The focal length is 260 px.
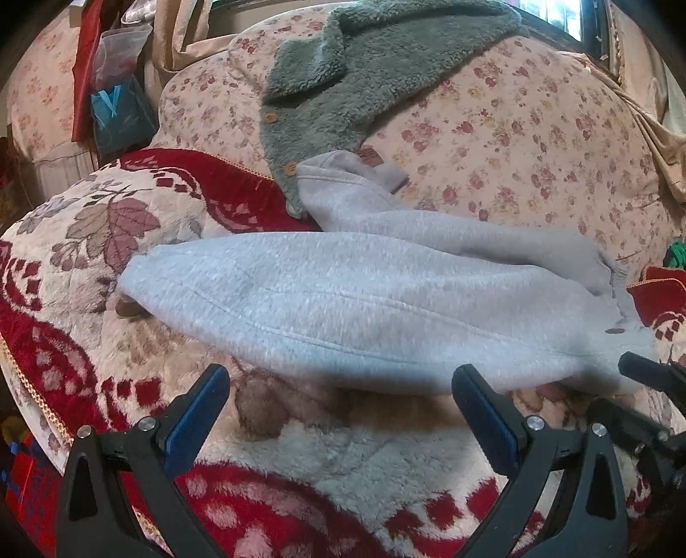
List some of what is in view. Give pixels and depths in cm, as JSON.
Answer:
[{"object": "red floral blanket", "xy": [299, 463], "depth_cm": 13.9}, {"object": "grey sweatpants", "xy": [386, 309], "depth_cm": 20.0}]

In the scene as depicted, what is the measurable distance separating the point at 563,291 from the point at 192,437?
37.9 centimetres

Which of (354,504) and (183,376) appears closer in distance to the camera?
(354,504)

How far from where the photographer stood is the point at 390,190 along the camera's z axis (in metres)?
0.39

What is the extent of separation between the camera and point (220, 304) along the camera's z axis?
0.569ft

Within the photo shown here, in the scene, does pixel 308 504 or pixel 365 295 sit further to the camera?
pixel 365 295

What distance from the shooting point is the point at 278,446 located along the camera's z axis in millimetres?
147

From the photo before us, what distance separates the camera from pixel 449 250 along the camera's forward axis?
0.28 m

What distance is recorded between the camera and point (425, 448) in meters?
0.15

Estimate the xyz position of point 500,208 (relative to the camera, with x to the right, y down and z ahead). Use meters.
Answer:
(0.279, -0.139, 0.384)

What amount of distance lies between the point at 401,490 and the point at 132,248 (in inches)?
15.36

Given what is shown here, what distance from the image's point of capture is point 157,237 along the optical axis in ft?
1.00

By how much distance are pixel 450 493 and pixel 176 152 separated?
2.188 ft

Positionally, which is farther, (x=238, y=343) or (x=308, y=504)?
(x=238, y=343)

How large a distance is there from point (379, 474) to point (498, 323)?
174 millimetres

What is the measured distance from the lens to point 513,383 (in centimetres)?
16.7

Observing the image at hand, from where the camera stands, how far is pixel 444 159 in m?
0.39

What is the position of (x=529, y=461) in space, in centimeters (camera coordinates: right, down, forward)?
(5.2, 4.8, 4.7)
